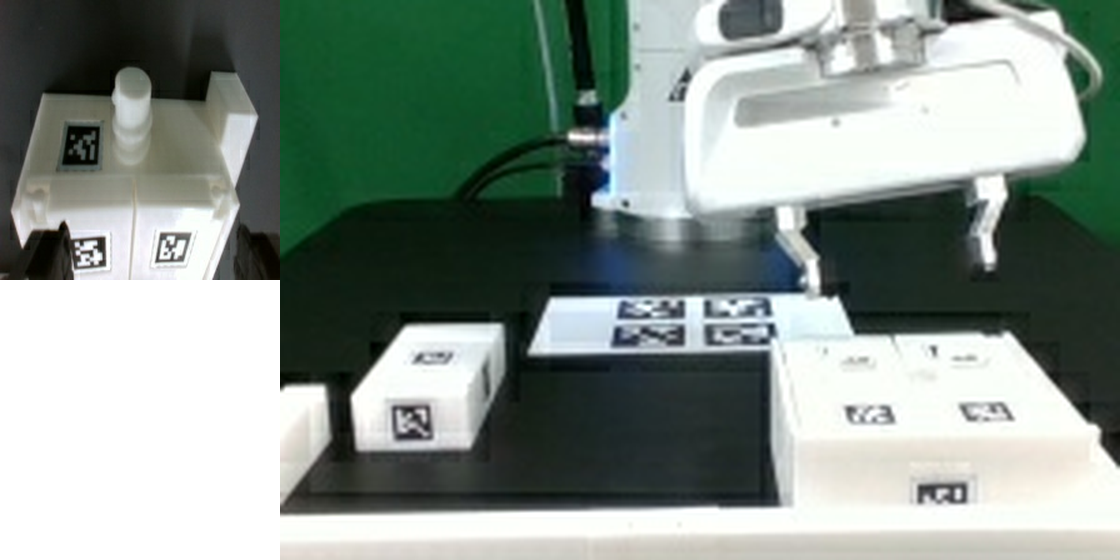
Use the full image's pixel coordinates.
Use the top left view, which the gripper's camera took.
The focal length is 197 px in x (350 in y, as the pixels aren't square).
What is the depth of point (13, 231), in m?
0.192
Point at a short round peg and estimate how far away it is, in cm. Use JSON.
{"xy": [131, 103], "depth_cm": 10.3}
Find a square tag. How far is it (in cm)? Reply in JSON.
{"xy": [81, 141], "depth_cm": 12.1}
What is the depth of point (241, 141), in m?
0.133
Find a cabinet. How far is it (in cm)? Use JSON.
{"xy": [175, 156], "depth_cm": 12.4}
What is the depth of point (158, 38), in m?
0.133
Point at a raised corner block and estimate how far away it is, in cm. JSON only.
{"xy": [229, 94], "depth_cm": 13.5}
